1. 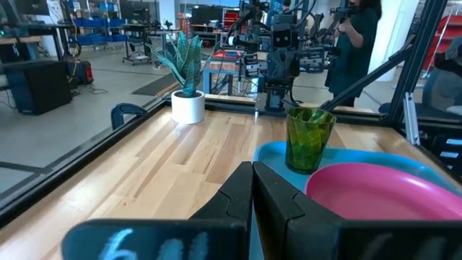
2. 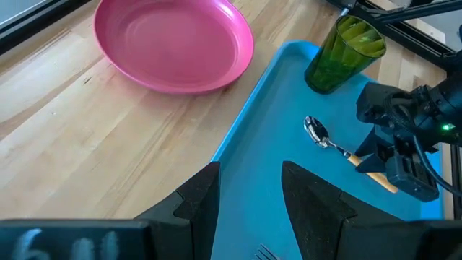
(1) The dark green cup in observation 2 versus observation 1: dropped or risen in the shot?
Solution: risen
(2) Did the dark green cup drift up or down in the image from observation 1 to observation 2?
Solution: up
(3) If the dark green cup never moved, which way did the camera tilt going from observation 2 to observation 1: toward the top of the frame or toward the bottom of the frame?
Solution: toward the top of the frame
